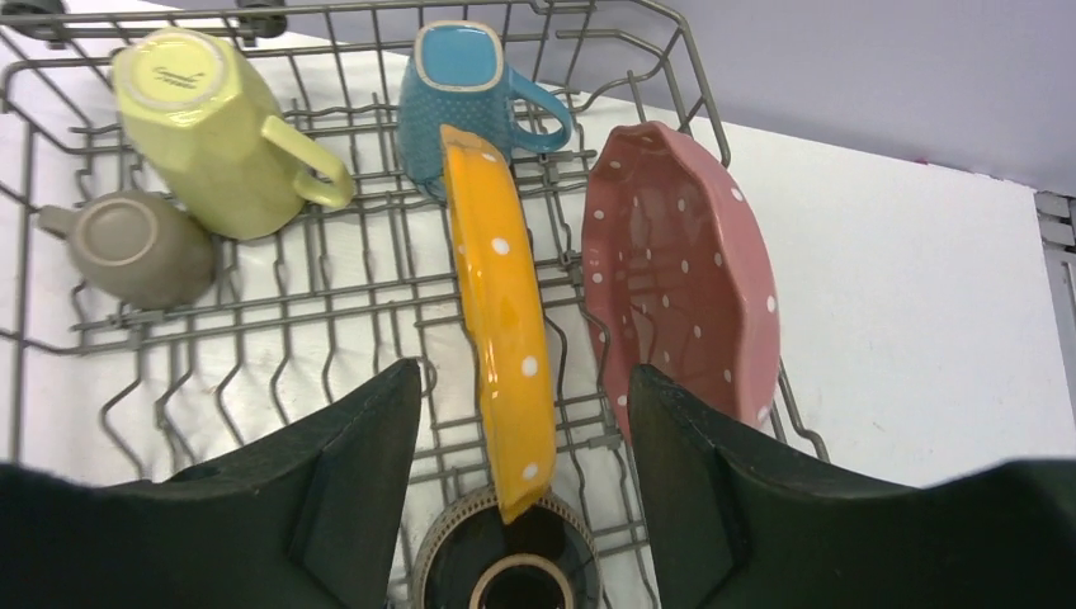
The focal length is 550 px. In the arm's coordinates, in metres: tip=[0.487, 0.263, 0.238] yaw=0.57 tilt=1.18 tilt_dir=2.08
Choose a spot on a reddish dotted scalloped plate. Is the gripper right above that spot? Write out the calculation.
Reddish dotted scalloped plate: pixel (682, 292)
Going straight down, the gripper lands at: (504, 397)
Gap right in the picture ≈ 0.100 m
Gap up in the picture ≈ 0.067 m
Picture right, in the arm's axes = (cos(yaw), sin(yaw)) = (cos(0.57), sin(0.57)) = (0.842, 0.540)
Picture up, in the arm's axes = (-sin(yaw), cos(yaw)) = (-0.540, 0.842)
Move = gap right · picture right + gap up · picture up = 0.100 · (0.842, 0.540) + 0.067 · (-0.540, 0.842) = (0.048, 0.110) m
Goal = tip + move = (0.487, 0.263) + (0.048, 0.110) = (0.535, 0.373) m
Distance to move = √(0.048² + 0.110²) = 0.120 m
Lined up (within 0.02 m)? 0.120 ≥ 0.02, so no
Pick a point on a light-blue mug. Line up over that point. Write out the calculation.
Light-blue mug: pixel (461, 89)
Going straight down, the gripper lands at: (504, 397)
Gap right in the picture ≈ -0.022 m
Gap up in the picture ≈ 0.181 m
Picture right, in the arm's axes = (cos(yaw), sin(yaw)) = (cos(0.57), sin(0.57)) = (0.842, 0.540)
Picture up, in the arm's axes = (-sin(yaw), cos(yaw)) = (-0.540, 0.842)
Move = gap right · picture right + gap up · picture up = -0.022 · (0.842, 0.540) + 0.181 · (-0.540, 0.842) = (-0.116, 0.141) m
Goal = tip + move = (0.487, 0.263) + (-0.116, 0.141) = (0.371, 0.404) m
Distance to move = √((-0.116)² + 0.141²) = 0.183 m
Lined up to begin with (within 0.02 m)? 0.183 ≥ 0.02, so no
